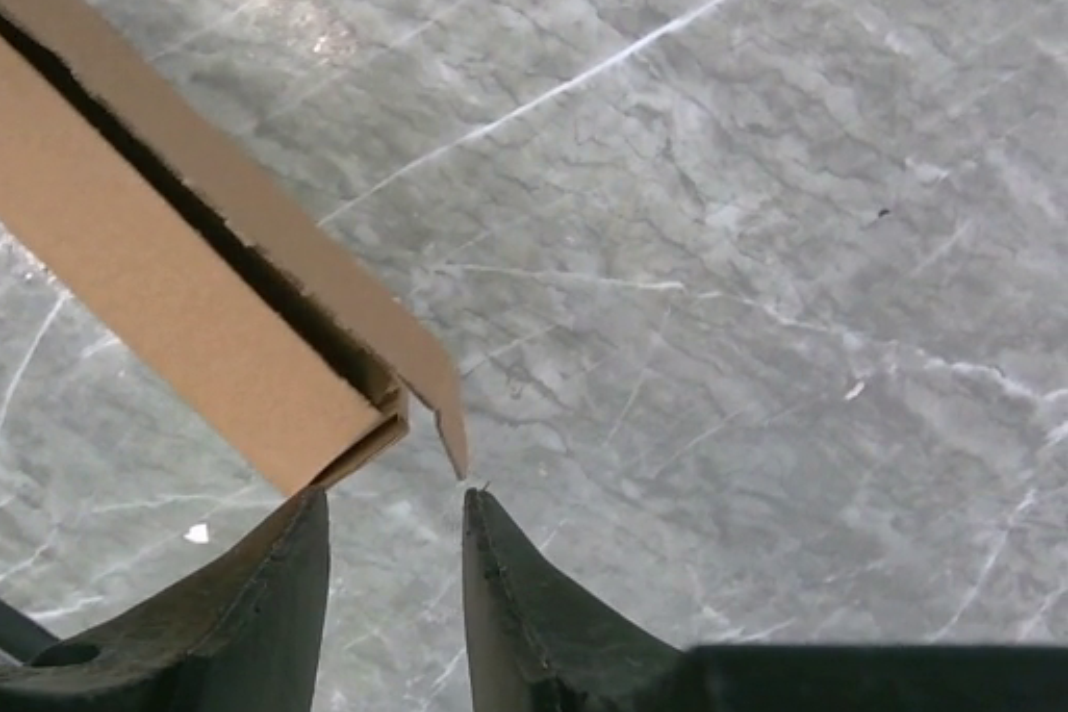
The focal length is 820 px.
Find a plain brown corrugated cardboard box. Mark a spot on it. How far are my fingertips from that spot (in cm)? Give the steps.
Where the fingertips would meet: at (391, 509), depth ≈ 14.9 cm
Plain brown corrugated cardboard box: at (163, 225), depth ≈ 16.1 cm
Ahead = object depth − fingertip depth = 16.1 − 14.9 = 1.2 cm
Right of the fingertips ≈ -4.5 cm
Down from the fingertips ≈ -5.4 cm
Distance = √(ahead² + right² + down²) = √(1.2² + (-4.5)² + (-5.4)²) = 7.1 cm
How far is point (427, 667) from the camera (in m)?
0.340
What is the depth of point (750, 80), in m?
0.291
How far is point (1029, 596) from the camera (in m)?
0.342
